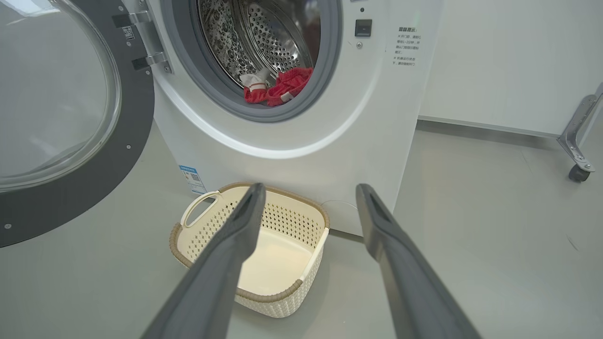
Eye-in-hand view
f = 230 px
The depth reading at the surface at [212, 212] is 540 millimeters.
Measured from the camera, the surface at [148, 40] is 427 millimeters away.
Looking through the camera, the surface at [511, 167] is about 773 millimeters away.
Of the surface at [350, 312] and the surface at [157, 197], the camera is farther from the surface at [157, 197].
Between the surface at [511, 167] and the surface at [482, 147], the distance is 134 millimeters.
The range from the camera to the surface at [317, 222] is 504 millimeters.
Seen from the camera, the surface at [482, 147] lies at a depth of 874 millimeters.
